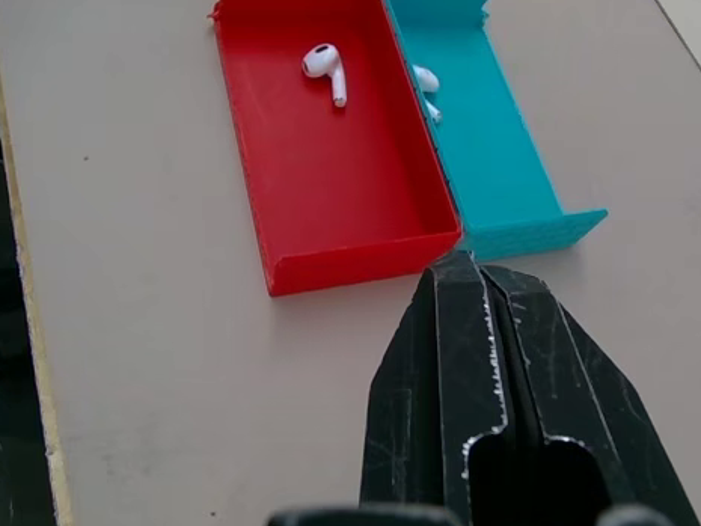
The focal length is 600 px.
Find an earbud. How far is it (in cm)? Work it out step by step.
Position in the image: (320, 62)
Opposite edges: (311, 50), (346, 87)
Apparent span = √((346 − 311)² + (87 − 50)²) = 51 px
True span ≈ 2.4 cm
Depth = focal length × true span / apparent span = 600 × 2.4 / 51 = 28.2 cm
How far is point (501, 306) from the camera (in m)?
0.075
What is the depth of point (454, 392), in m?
0.061
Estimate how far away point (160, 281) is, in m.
0.222
